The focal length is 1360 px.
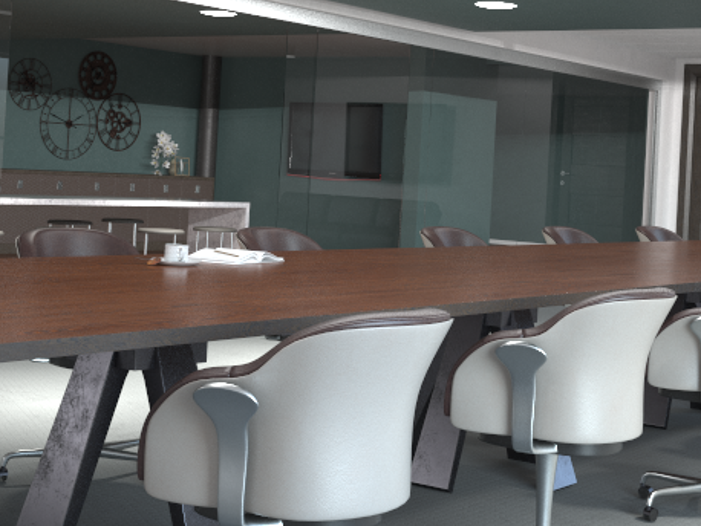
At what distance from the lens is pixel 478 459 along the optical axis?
487cm

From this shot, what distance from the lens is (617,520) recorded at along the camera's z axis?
13.4ft

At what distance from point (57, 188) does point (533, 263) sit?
32.2 ft

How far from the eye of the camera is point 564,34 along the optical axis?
10.7 metres

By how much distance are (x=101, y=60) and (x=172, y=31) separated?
3921mm

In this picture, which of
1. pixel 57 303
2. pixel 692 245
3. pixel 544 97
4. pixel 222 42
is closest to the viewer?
pixel 57 303

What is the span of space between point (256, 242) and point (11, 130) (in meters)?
9.40

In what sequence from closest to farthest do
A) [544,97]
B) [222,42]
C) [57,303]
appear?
[57,303] → [544,97] → [222,42]

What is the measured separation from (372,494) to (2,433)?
113 inches

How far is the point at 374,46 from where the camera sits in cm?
888

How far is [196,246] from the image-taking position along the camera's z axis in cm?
1029

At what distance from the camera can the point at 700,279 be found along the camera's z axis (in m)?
4.40

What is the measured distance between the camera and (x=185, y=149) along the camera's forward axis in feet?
51.8

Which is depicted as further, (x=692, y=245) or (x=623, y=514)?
(x=692, y=245)

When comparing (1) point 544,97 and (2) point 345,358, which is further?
(1) point 544,97

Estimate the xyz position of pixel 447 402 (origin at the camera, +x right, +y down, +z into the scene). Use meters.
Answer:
(0.23, 0.33, 3.27)

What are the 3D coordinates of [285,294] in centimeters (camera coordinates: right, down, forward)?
(-15, 7, 319)

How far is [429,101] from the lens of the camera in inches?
371

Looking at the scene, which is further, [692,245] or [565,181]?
[565,181]

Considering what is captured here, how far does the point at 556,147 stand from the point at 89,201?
3.79 meters

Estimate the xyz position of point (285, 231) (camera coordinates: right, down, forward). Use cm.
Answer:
(-25, -12, 532)

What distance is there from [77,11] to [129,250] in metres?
5.77

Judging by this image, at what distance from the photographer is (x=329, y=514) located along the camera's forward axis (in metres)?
2.38
